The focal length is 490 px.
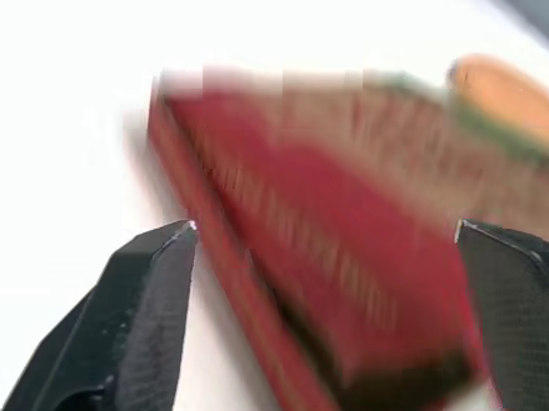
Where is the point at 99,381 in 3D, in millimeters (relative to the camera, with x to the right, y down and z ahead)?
(-21, 21, 59)

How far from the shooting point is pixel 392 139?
10.05 inches

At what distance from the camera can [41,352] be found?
0.07 m

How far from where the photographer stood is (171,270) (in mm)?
86

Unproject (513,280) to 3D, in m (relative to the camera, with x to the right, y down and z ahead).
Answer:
(0.040, 0.012, 0.081)

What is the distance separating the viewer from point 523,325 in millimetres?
77

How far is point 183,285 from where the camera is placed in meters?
0.09

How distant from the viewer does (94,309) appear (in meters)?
0.07

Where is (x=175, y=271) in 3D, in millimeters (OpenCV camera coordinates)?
(-17, 12, 89)

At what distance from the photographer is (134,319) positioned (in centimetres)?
6.6

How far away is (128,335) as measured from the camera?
0.06 meters

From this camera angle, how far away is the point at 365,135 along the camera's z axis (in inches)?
9.85
